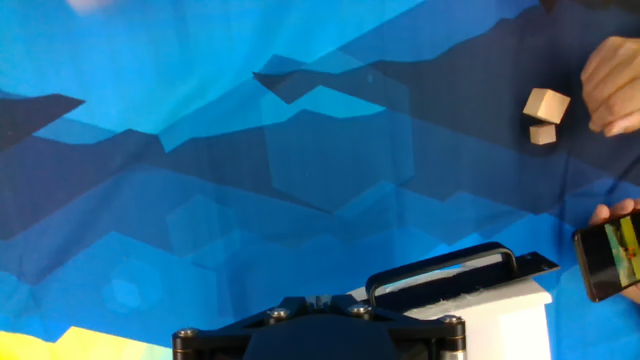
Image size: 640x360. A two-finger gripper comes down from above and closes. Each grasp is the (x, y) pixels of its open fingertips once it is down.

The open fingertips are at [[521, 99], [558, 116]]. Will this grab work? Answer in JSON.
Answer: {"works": true}

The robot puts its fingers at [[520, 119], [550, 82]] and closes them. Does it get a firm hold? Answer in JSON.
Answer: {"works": true}

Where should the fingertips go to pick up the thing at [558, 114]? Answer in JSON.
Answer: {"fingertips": [[516, 93], [568, 109]]}

